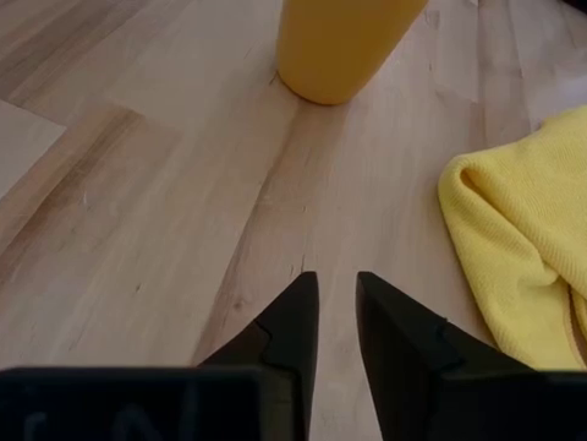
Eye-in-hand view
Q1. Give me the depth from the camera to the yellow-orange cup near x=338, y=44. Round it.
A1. Somewhere near 21 centimeters.

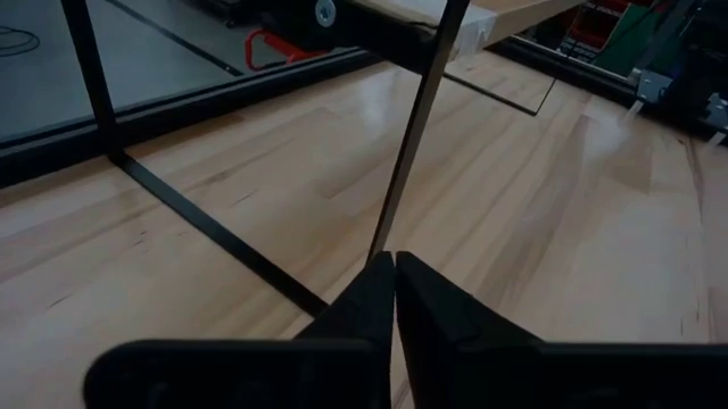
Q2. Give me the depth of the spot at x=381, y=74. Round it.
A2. Somewhere near 46 centimeters.

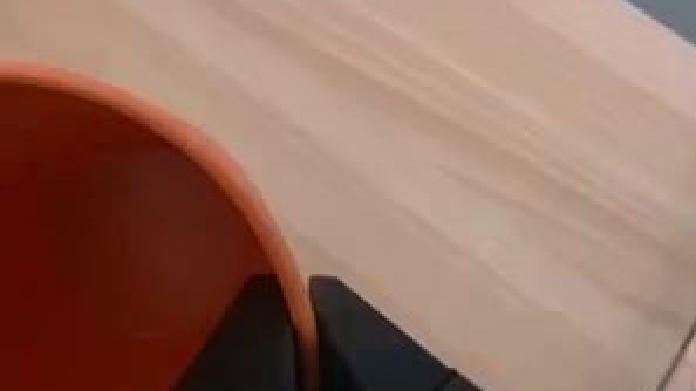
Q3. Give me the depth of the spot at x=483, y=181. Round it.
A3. Somewhere near 28 centimeters.

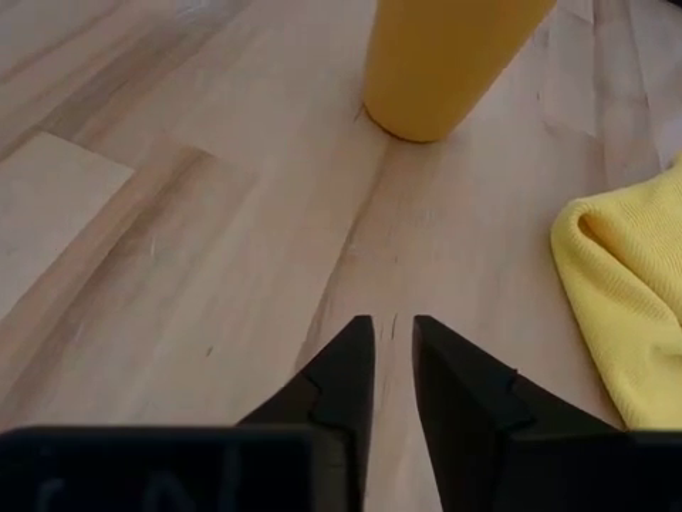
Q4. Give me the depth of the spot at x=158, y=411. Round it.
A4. Somewhere near 15 centimeters.

